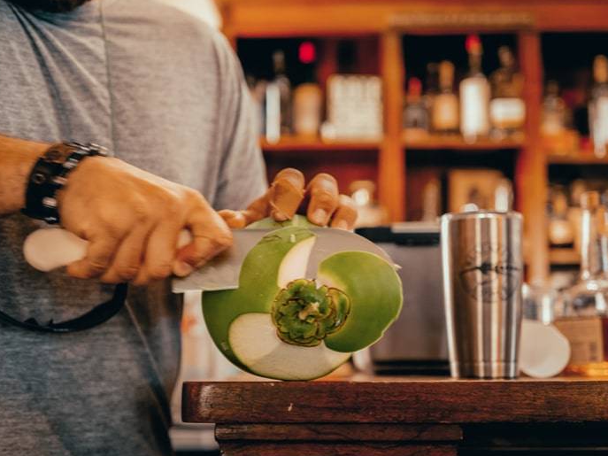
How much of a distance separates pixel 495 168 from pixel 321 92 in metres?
0.77

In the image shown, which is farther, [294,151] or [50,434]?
[294,151]

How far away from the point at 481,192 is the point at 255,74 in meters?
1.03

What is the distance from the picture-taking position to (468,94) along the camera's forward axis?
114 inches

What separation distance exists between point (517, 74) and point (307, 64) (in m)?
0.84

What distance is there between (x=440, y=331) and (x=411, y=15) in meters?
1.99

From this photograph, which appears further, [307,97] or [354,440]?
[307,97]

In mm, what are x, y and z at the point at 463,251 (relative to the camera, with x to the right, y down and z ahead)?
(174, 25, 828)

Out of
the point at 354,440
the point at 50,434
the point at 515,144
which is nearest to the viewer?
the point at 354,440

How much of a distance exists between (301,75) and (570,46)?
1.10 meters

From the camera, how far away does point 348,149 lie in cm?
285

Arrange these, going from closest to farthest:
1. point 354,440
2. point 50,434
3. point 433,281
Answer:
point 354,440 → point 50,434 → point 433,281

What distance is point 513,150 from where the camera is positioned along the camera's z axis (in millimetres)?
2914

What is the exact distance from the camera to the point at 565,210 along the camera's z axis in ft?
9.71

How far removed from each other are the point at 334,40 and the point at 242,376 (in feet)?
8.04

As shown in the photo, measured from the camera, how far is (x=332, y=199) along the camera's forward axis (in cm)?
84

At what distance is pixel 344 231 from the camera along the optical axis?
0.68 m

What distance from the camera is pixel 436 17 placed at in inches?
111

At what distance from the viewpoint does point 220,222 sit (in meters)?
0.67

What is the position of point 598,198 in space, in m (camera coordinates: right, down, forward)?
(0.42, -0.04, 1.07)

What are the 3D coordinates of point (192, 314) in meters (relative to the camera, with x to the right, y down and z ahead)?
(-0.37, 0.29, 2.54)

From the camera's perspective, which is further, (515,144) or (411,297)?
(515,144)

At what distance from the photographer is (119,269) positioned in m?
0.66
